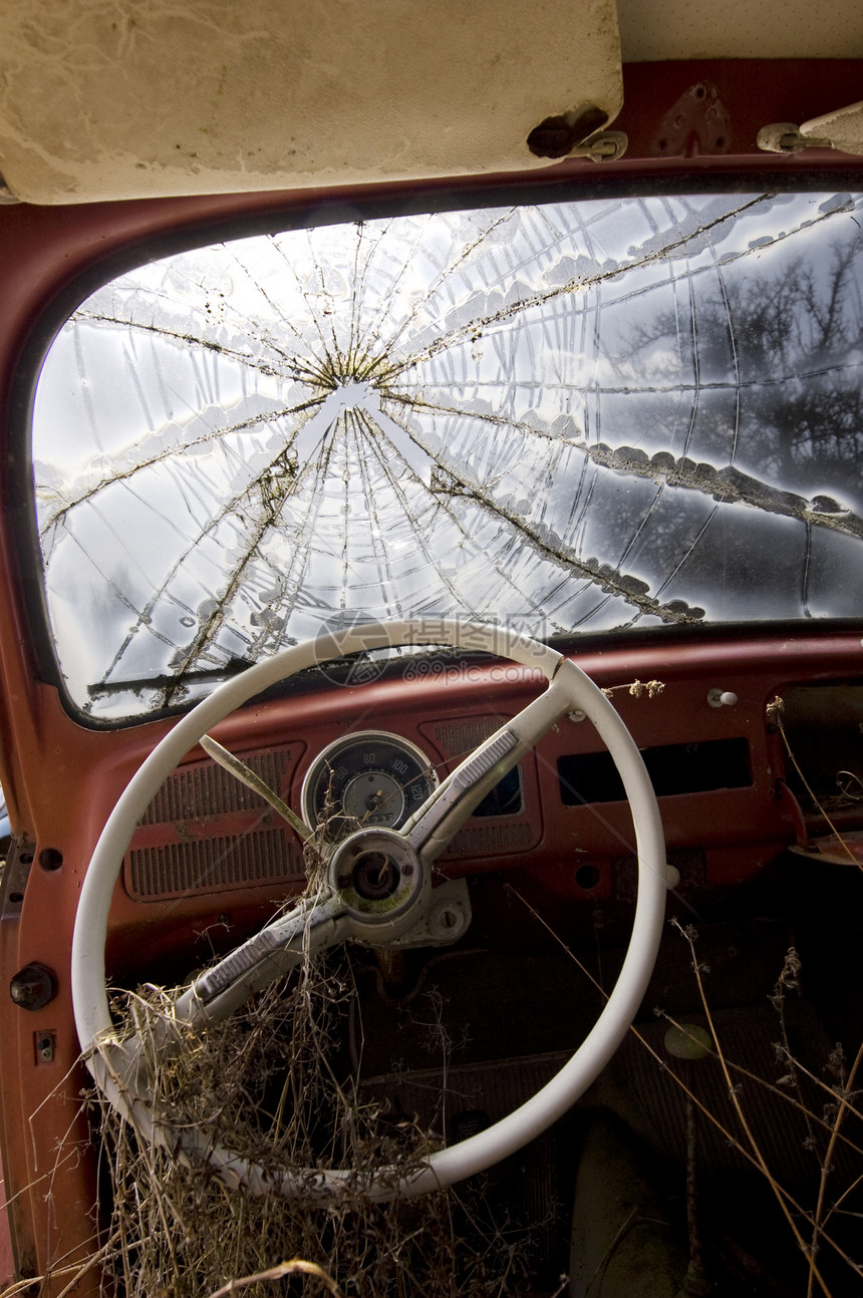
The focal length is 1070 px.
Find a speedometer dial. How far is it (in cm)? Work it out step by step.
Location: (366, 782)
Opposite edges: (302, 801), (432, 764)
Apparent size = sqrt((432 - 302)**2 + (801 - 764)**2) = 135 px
True size ~ 10.4 cm
Depth = focal length * true size / apparent size = 1070 * 10.4 / 135 = 82.4 cm
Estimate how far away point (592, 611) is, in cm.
96.7
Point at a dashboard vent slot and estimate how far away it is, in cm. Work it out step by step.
Location: (212, 865)
Opposite edges: (126, 875), (297, 855)
Apparent size = sqrt((297 - 126)**2 + (875 - 855)**2) = 172 px
True size ~ 14.1 cm
Depth = focal length * true size / apparent size = 1070 * 14.1 / 172 = 87.7 cm
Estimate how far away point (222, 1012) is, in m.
0.682
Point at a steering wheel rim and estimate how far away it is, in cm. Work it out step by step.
Location: (539, 1102)
Opposite edges: (82, 1040), (647, 790)
Apparent size = sqrt((647 - 82)**2 + (1040 - 790)**2) = 618 px
True size ~ 39.3 cm
Depth = focal length * true size / apparent size = 1070 * 39.3 / 618 = 68.0 cm
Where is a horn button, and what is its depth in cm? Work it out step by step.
Location: (376, 875)
Opposite edges: (346, 839), (407, 913)
Apparent size = sqrt((407 - 346)**2 + (913 - 839)**2) = 96 px
True size ~ 6.4 cm
Depth = focal length * true size / apparent size = 1070 * 6.4 / 96 = 71.3 cm
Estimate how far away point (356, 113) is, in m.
0.606
